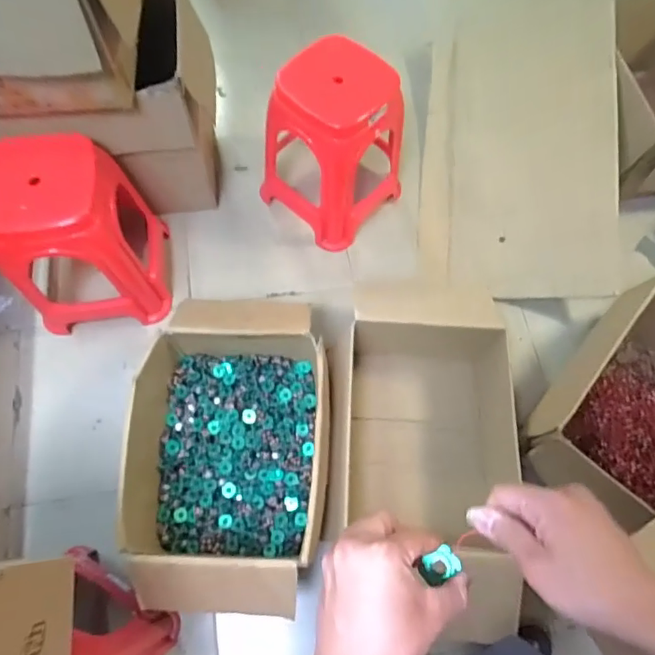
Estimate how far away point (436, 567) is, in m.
0.388
